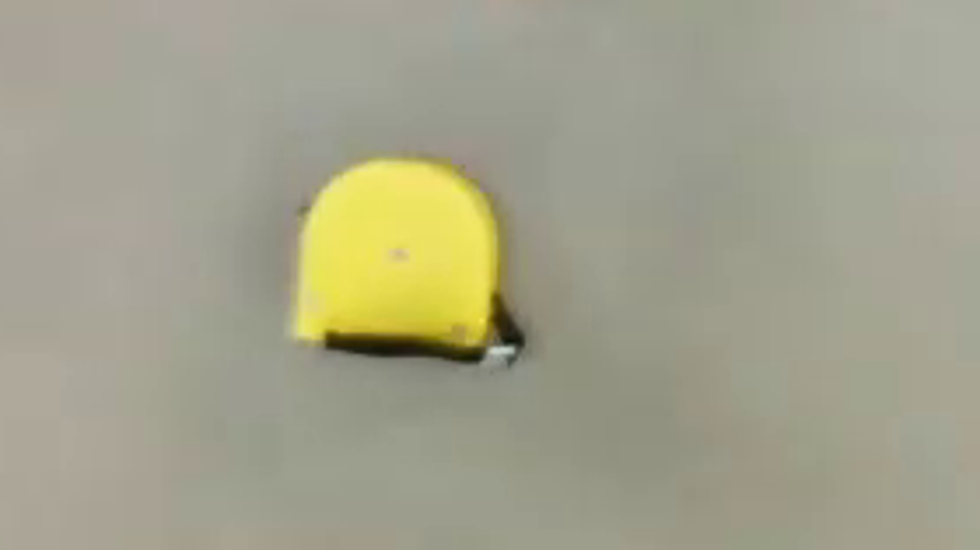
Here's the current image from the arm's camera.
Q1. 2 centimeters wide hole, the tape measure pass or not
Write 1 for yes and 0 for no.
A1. 0

